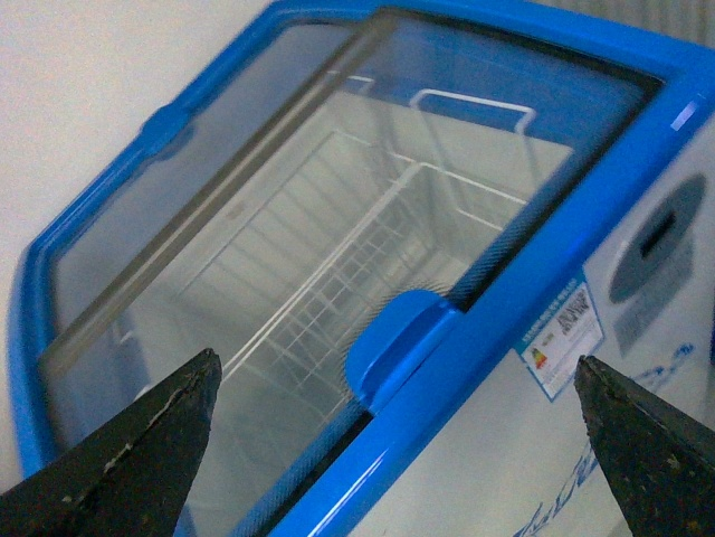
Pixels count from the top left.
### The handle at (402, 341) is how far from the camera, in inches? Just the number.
8.8

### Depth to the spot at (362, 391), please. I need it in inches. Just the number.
8.6

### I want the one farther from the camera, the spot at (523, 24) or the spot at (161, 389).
spot at (523, 24)

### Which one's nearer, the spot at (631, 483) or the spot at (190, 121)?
spot at (631, 483)

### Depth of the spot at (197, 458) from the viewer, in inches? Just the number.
3.5

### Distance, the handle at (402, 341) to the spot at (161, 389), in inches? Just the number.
6.1

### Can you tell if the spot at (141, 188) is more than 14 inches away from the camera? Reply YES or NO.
YES

